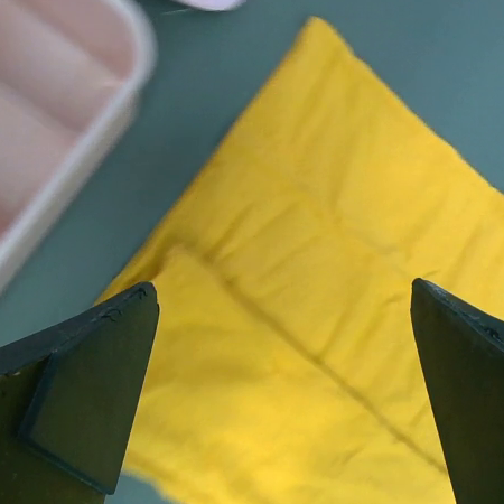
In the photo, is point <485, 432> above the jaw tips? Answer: no
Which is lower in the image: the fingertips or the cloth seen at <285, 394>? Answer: the cloth seen at <285, 394>
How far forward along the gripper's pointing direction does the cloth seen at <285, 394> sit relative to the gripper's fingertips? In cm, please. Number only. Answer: 2.5
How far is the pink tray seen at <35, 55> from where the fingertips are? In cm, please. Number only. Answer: 22.3
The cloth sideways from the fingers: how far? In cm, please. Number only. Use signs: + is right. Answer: 0.3
